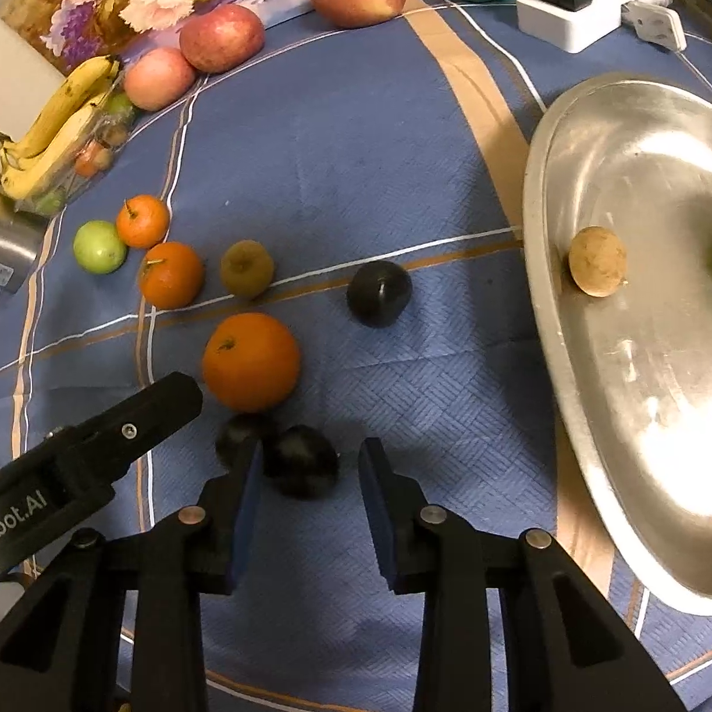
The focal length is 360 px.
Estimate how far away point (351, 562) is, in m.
0.124
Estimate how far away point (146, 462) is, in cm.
17.9
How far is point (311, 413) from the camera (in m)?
0.145
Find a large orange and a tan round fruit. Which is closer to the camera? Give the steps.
Large orange: at (252, 354), depth: about 12.8 cm
Tan round fruit: at (598, 252), depth: about 8.7 cm
Comparison: 8.7 < 12.8
Answer: tan round fruit
